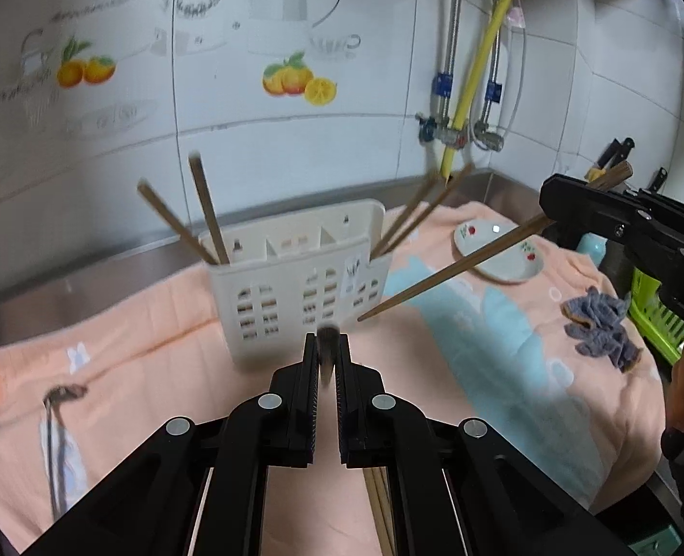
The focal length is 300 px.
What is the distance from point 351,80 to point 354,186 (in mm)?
159

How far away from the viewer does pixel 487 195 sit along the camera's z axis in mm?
638

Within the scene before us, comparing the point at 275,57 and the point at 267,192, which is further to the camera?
the point at 267,192

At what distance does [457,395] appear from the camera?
11.76 inches

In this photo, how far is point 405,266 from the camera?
0.482 metres

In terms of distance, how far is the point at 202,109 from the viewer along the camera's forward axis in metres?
0.250

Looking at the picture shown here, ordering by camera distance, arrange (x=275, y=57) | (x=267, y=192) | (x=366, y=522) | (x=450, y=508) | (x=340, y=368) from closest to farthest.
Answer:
(x=450, y=508)
(x=340, y=368)
(x=366, y=522)
(x=275, y=57)
(x=267, y=192)

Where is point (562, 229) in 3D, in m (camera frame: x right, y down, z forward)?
(0.530, -0.111, 0.562)

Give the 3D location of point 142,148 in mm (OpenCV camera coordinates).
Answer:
(-204, -132, 234)

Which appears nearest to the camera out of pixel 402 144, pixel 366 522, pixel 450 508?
pixel 450 508

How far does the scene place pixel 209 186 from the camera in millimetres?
307

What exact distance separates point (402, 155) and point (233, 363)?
0.395m

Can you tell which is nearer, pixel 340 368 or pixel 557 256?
pixel 340 368

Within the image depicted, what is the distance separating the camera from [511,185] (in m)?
0.585

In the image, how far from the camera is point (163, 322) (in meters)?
0.293

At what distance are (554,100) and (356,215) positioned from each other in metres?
0.528

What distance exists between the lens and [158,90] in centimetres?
20.9

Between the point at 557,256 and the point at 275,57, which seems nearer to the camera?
the point at 275,57

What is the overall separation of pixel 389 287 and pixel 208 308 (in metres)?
0.253

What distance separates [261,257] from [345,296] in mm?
95

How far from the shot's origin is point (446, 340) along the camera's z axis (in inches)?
14.34

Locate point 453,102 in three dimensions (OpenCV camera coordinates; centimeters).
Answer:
(20.4, -31.2, 44.0)

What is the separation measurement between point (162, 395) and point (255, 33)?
39.9cm
